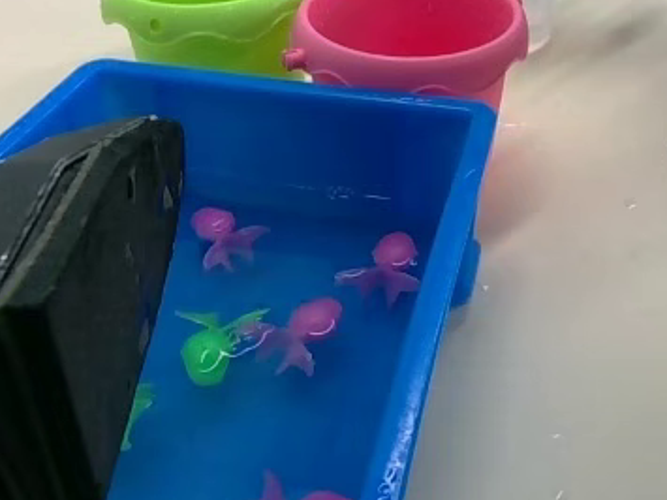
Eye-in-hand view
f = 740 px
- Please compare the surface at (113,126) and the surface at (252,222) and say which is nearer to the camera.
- the surface at (113,126)
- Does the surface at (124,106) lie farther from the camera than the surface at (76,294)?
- yes
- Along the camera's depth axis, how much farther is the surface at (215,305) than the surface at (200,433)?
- 45 mm
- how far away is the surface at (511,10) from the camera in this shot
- 346 mm
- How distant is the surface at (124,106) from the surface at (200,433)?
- 160 mm
